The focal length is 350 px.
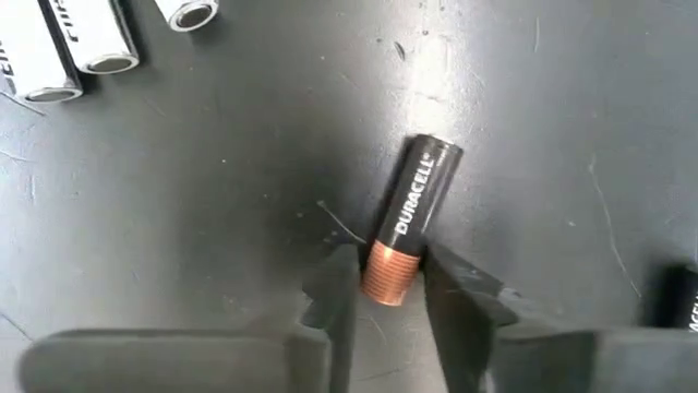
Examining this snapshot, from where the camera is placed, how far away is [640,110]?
11.3 centimetres

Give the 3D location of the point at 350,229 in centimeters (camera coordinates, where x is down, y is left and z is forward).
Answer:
(1.0, 0.0, 11.0)

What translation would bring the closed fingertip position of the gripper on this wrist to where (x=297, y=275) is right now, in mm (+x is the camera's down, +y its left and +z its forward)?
(6, 27, 1)

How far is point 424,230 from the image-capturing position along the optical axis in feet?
0.331

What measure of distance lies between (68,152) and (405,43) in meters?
0.103

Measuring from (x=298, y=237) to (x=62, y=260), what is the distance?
2.75 inches

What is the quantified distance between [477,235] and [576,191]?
0.036 meters

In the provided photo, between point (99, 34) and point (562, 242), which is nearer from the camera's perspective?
point (99, 34)

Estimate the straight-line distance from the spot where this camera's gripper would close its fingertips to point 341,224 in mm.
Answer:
17

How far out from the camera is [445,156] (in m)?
0.099

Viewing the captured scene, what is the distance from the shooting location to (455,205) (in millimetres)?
112

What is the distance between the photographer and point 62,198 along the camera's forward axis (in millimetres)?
102

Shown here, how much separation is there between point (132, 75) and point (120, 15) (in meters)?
0.015

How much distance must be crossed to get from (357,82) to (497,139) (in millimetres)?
47

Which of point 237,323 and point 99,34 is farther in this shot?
point 237,323

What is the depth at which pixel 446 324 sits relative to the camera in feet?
0.271

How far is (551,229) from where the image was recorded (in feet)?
0.378

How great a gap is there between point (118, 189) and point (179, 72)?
39mm

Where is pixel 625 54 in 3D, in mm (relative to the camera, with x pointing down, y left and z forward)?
(-45, -87, 111)

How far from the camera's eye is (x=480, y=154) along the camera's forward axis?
11.1 centimetres

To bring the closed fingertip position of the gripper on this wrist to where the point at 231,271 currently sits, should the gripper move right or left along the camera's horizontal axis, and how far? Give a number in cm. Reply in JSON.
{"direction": "left", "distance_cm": 4.7}

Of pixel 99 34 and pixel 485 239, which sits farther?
pixel 485 239

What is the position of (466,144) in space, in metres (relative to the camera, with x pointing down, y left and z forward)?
(-0.017, -0.036, 0.110)

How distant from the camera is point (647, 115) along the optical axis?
11.3cm
